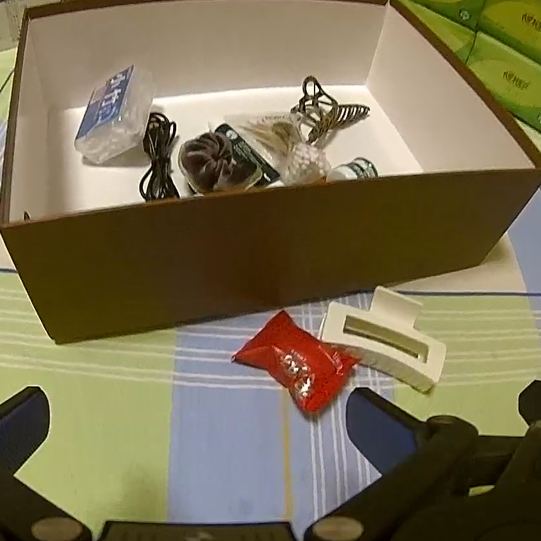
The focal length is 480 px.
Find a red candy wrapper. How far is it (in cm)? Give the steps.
Pixel: (297, 365)
Endpoints: (257, 332), (338, 393)
Size in pixels = √((338 - 257)² + (393 - 332)²) = 101 px
Actual size ≈ 6.4 cm
Distance from the camera = focal length × actual size / size in pixels = 480 × 6.4 / 101 = 30.4 cm
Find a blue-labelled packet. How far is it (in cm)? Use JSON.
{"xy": [114, 114], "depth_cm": 35.9}
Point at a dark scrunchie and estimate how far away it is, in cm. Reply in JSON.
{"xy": [210, 163], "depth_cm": 35.0}
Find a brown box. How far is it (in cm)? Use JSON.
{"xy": [245, 266], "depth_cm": 27.8}
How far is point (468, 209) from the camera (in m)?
0.277
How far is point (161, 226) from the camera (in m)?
0.231
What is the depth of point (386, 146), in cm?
43.0
